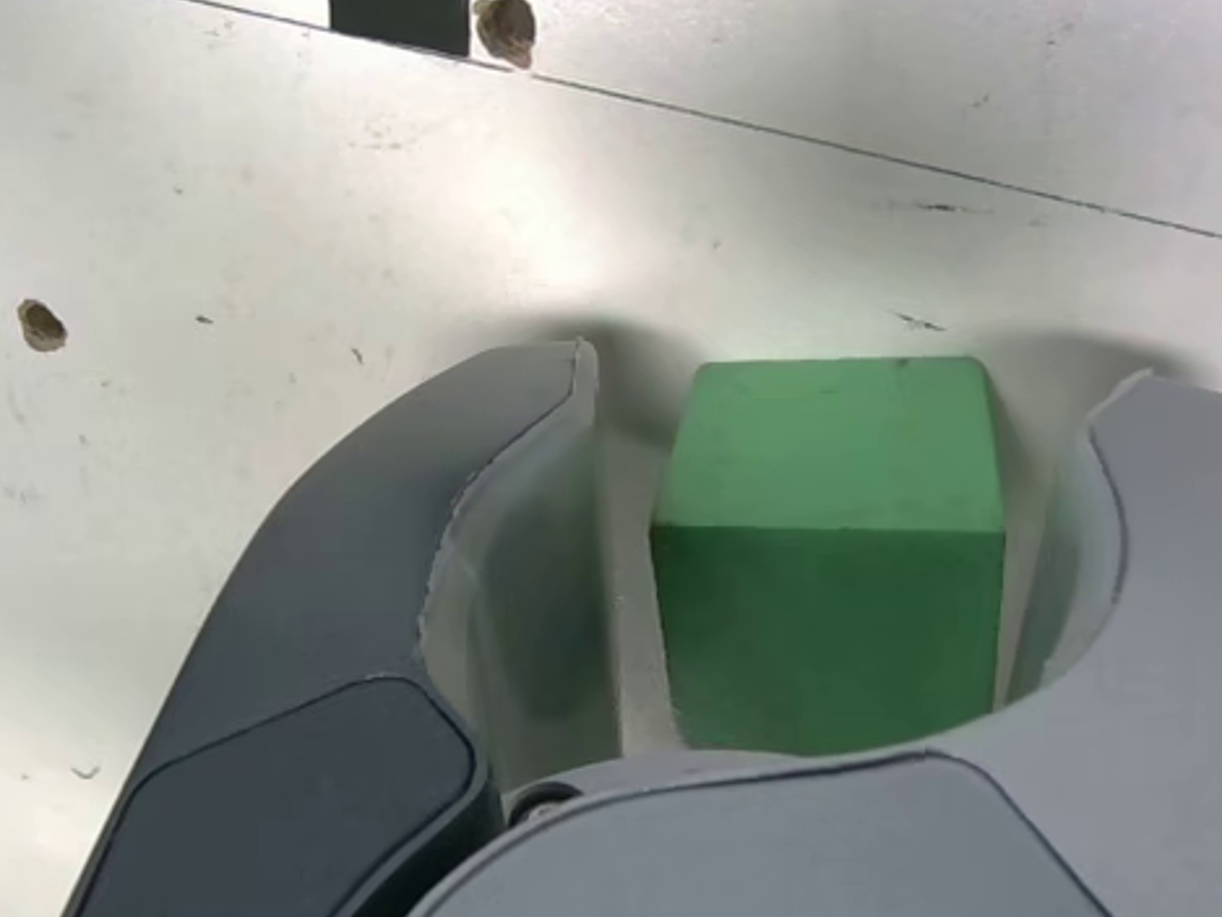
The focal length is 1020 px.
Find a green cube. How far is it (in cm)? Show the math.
Pixel: (827, 537)
Opposite edges: (655, 562), (1002, 552)
Apparent span = √((1002 − 655)² + (562 − 552)²) = 347 px
Actual span ≈ 3.9 cm
Depth = focal length × actual span ÷ apparent span = 1020 × 3.9 ÷ 347 = 11.5 cm
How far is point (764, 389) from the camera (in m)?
0.142
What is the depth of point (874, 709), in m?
0.127
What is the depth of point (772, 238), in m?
0.139
